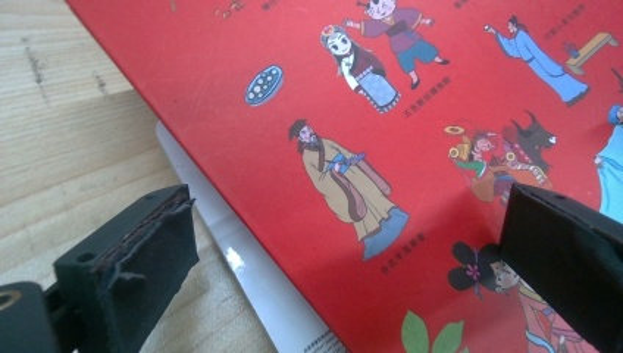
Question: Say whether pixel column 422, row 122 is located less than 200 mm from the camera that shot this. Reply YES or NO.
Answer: YES.

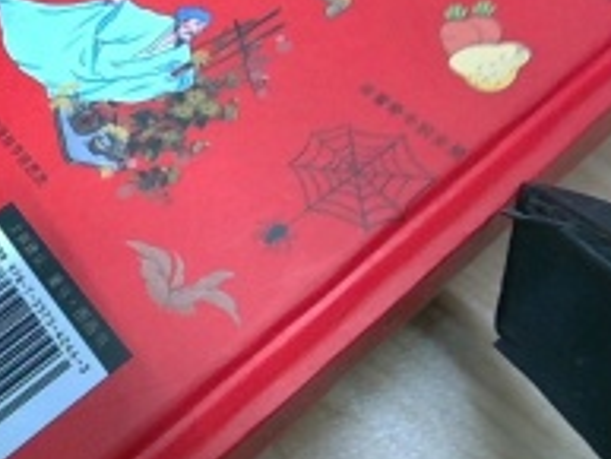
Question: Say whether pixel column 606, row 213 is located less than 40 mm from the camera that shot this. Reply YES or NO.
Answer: NO.

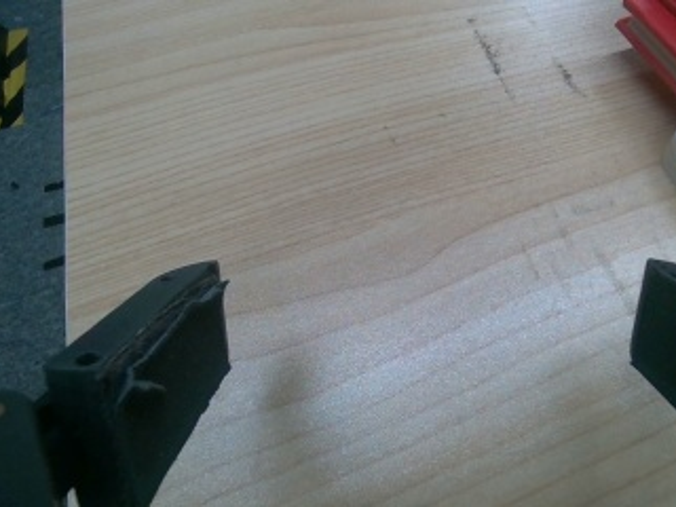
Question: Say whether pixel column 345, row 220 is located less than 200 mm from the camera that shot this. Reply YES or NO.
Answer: YES.

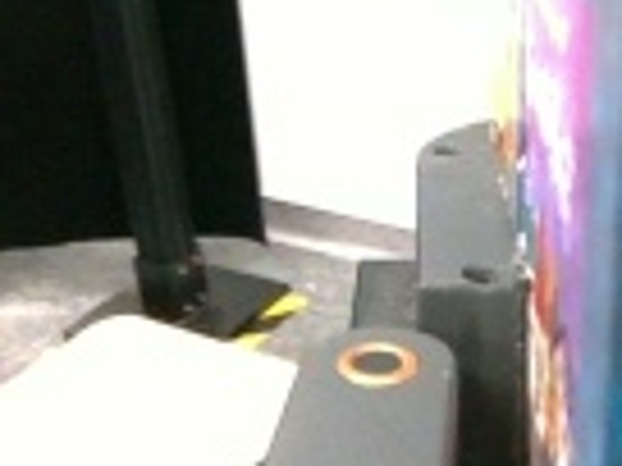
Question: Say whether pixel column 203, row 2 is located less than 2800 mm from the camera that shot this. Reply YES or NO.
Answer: YES.

